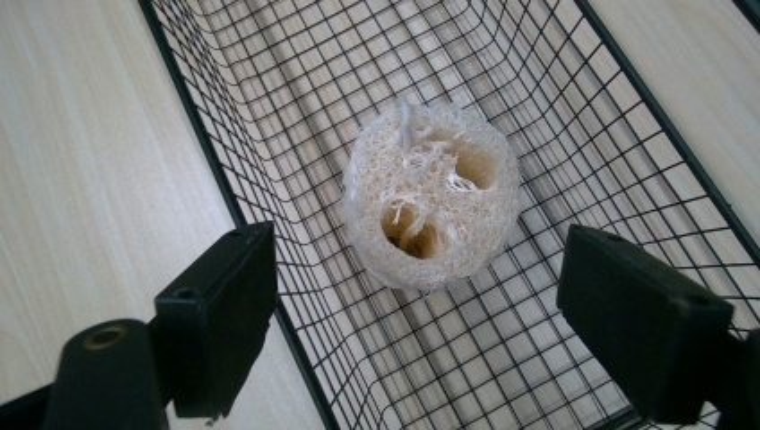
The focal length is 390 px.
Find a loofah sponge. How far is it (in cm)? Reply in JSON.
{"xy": [431, 178], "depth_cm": 12.8}
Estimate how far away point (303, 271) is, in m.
0.210
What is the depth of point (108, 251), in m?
0.220
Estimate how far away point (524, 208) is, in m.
0.207
